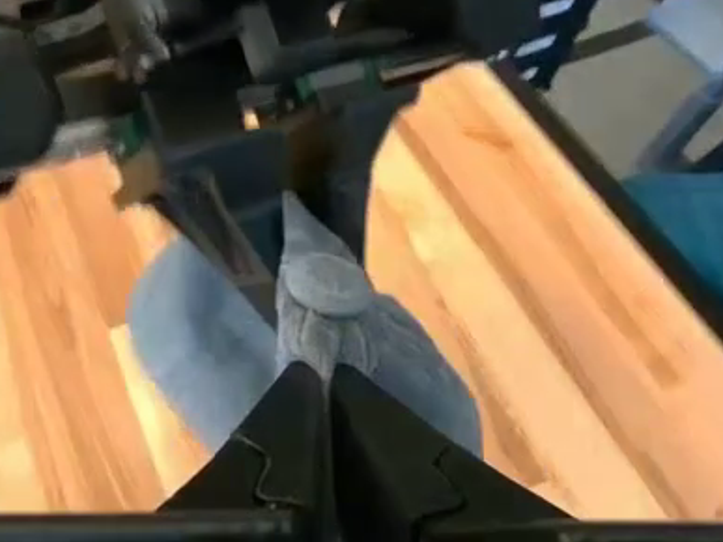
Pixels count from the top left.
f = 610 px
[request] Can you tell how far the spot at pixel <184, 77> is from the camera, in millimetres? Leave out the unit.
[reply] 143
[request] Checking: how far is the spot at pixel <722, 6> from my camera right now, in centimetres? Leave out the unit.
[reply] 67.1
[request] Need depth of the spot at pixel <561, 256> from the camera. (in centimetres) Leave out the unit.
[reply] 39.4
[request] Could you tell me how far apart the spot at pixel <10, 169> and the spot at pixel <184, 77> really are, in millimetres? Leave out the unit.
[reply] 49
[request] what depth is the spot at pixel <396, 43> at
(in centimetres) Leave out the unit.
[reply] 17.7
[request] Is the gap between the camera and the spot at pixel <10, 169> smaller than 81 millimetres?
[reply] No
